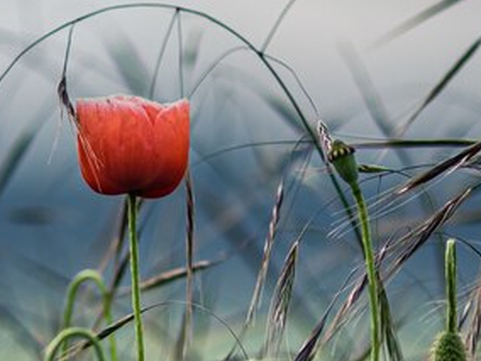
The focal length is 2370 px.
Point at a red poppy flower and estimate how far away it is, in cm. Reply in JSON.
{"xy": [132, 144], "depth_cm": 69.6}
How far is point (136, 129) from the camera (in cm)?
69.9
